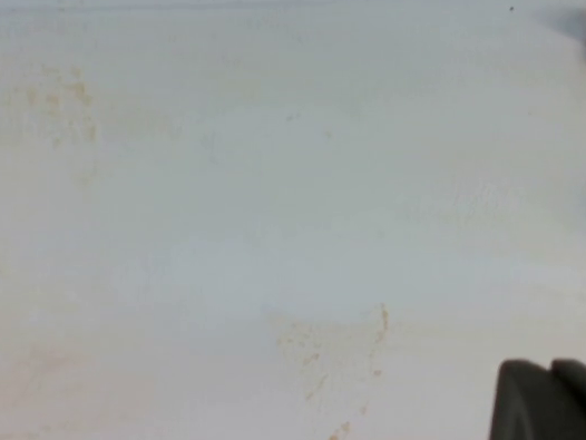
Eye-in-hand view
Tell me the distance from the viewpoint to the dotted stain at <334, 359>. Use centimetres.
Answer: approx. 25.2 cm
Tell me if the spot at pixel <208, 294> is nearer to the camera than 40 cm. True or false?
Answer: true
What's the camera depth reading for the spot at pixel <399, 23> in centimetres?
Answer: approx. 43.1 cm
dist the dotted stain at <334, 359> to the spot at pixel <208, 294> in centimetres?
Answer: approx. 5.7 cm
Which is the far one, the spot at pixel <363, 124> or the spot at pixel <447, 379>?
Answer: the spot at pixel <363, 124>
The spot at pixel <452, 374> is it farther from camera than the spot at pixel <286, 177>? True or false?
Answer: false
Depth estimate for the spot at pixel <60, 308>, please. Use centimetres.
Answer: approx. 26.3 cm
